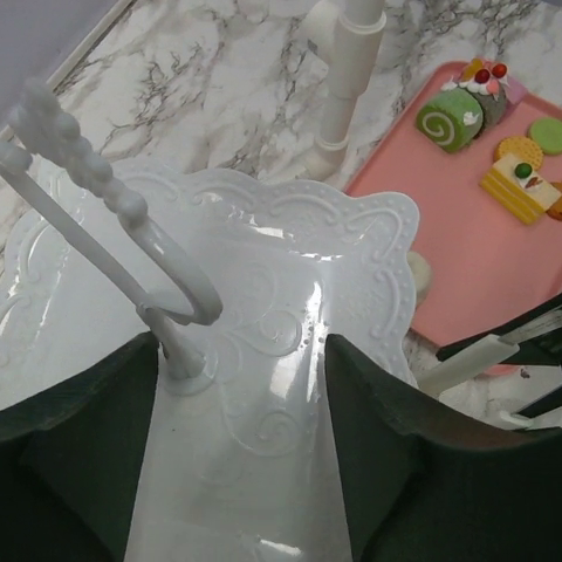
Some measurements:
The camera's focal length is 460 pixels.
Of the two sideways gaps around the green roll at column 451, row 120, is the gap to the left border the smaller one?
No.
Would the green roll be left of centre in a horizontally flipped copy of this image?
Yes.
